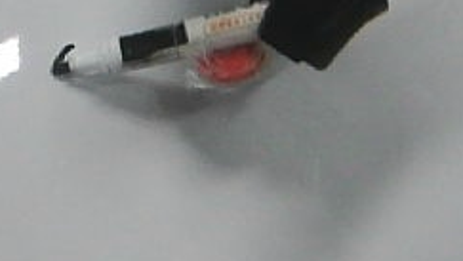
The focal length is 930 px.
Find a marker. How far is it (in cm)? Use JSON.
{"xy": [195, 37], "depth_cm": 37.5}
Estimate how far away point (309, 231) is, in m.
0.446
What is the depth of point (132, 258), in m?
0.404
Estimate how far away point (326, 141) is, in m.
0.453
